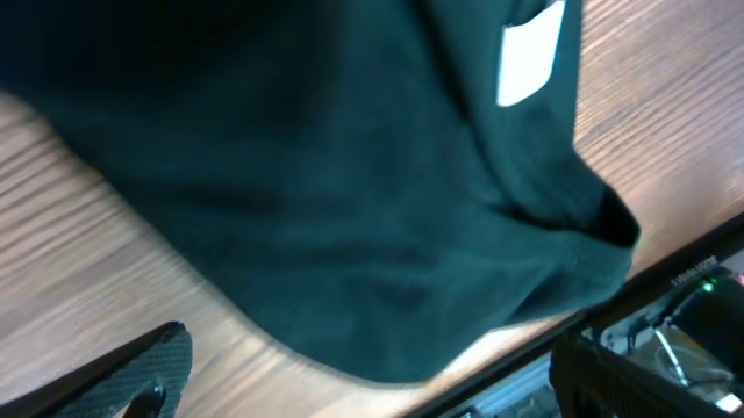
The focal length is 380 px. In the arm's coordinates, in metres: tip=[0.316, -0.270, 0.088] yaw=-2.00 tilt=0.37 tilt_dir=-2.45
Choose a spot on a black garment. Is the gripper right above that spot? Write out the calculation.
Black garment: pixel (388, 209)
Going straight down, the gripper lands at: (307, 183)
Gap right in the image ≈ 0.039 m
Gap up in the image ≈ -0.024 m
Image right, in the arm's axes = (cos(yaw), sin(yaw)) = (cos(-2.00), sin(-2.00)) = (-0.416, -0.909)
Image up, in the arm's axes = (-sin(yaw), cos(yaw)) = (0.909, -0.416)
Move = gap right * image right + gap up * image up = 0.039 * (-0.416, -0.909) + (-0.024) * (0.909, -0.416) = (-0.038, -0.025) m
New position = tip + move = (0.316, -0.270) + (-0.038, -0.025) = (0.278, -0.295) m
Length of the move = sqrt((-0.038)^2 + (-0.025)^2) = 0.045 m
Lined up (within 0.02 m)? 0.045 >= 0.02, so no
